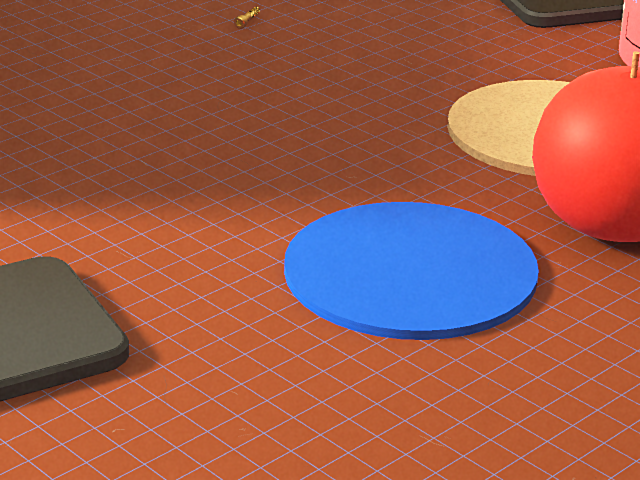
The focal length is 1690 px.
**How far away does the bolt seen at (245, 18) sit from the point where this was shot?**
85.7 cm.

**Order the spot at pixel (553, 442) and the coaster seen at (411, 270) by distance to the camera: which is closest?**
The spot at pixel (553, 442).

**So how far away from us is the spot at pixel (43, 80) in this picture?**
79.9 cm.

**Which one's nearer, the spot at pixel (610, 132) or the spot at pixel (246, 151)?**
The spot at pixel (610, 132).

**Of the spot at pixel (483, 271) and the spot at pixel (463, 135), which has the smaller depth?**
The spot at pixel (483, 271).

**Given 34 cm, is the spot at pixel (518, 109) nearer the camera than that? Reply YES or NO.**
NO.

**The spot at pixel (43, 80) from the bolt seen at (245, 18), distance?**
11.5 cm.

